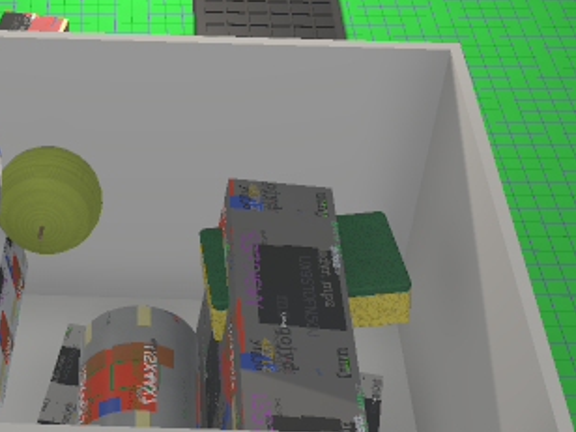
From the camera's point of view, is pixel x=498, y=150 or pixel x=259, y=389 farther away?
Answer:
pixel x=498, y=150
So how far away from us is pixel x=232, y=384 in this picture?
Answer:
27.9 inches
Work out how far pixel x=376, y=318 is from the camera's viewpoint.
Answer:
30.4 inches
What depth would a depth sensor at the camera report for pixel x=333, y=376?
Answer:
27.5 inches
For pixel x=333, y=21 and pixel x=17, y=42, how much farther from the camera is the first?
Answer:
16.1 inches
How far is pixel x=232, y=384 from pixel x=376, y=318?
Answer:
4.1 inches
